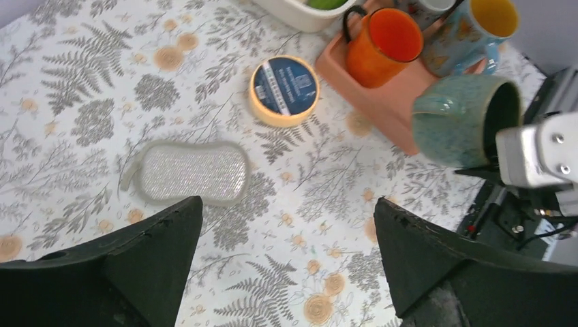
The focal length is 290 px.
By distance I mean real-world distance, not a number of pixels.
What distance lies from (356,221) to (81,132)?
410 mm

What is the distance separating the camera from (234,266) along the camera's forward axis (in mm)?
397

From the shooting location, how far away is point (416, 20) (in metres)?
0.46

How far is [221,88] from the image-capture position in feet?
1.47

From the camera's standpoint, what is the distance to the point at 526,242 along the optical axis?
0.49m

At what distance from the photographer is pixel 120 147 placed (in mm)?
400

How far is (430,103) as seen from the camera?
29.6cm

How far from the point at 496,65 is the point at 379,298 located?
38.0 centimetres

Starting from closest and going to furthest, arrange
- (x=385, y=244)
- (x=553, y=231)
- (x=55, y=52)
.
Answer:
(x=385, y=244) → (x=55, y=52) → (x=553, y=231)

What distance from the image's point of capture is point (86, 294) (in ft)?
0.22

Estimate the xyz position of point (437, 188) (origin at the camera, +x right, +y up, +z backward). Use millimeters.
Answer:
(246, -36, -487)

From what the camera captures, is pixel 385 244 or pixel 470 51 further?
pixel 470 51

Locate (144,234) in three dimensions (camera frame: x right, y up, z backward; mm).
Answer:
(-47, -22, -93)

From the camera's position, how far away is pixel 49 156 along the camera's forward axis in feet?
1.25

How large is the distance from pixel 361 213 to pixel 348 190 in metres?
0.04

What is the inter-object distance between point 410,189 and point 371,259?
0.13m

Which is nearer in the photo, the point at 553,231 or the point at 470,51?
the point at 470,51

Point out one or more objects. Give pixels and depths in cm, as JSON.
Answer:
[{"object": "worktop", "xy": [82, 82], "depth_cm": 40.9}, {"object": "round tin", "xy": [284, 90], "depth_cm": 42.7}]
